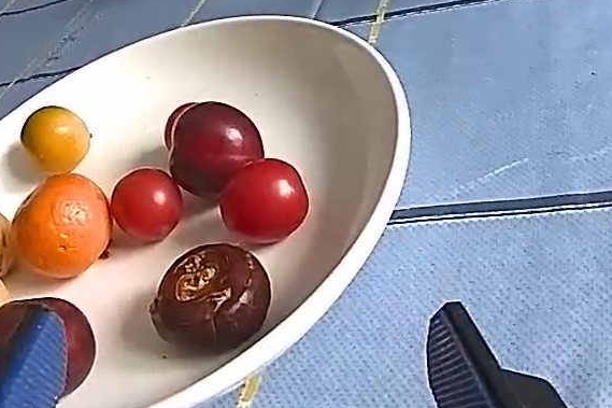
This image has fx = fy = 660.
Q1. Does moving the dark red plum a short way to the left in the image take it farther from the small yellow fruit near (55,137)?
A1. no

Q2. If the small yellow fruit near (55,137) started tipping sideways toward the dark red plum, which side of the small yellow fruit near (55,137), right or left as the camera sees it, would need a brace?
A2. right

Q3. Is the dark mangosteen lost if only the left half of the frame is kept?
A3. no

